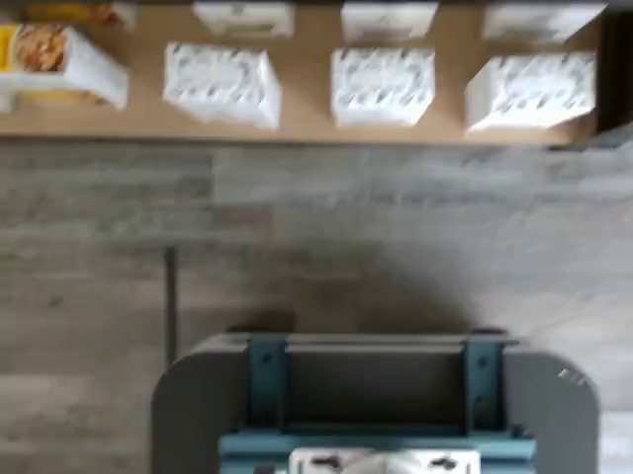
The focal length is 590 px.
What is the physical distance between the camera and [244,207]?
99.4 centimetres

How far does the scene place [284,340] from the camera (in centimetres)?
65.8

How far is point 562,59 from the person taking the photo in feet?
2.35

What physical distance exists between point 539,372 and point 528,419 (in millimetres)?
55

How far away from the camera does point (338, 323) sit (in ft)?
3.28

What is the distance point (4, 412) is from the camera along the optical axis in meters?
1.04

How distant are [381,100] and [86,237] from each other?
0.57m

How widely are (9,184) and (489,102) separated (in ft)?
2.59

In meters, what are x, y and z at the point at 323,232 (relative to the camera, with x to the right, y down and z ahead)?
(-0.002, -0.025, 0.990)

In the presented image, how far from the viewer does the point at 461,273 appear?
983 millimetres

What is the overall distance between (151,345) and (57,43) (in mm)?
509

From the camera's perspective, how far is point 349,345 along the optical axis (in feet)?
2.32

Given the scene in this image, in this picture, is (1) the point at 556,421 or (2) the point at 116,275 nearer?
(1) the point at 556,421

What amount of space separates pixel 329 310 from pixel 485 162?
35.1cm

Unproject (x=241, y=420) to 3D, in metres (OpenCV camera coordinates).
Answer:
(-0.093, 0.192, 0.667)

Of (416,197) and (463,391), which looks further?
(416,197)

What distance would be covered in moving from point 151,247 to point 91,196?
13.2 centimetres

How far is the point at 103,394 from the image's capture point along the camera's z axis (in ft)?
3.38

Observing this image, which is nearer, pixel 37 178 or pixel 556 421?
pixel 556 421

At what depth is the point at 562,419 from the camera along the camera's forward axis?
2.240 ft

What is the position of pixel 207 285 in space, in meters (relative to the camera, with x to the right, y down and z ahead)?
(-0.199, 0.064, 1.007)
